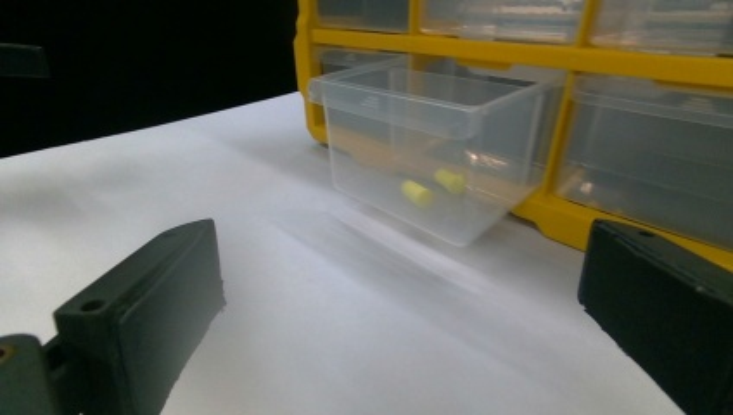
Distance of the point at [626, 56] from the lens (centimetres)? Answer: 19.4 centimetres
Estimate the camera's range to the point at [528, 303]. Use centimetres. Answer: 20.4 centimetres
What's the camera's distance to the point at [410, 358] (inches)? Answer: 7.0 inches
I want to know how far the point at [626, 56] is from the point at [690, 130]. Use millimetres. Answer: 50 millimetres
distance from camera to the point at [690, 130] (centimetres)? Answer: 19.2 centimetres
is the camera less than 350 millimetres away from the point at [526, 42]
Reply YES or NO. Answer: YES
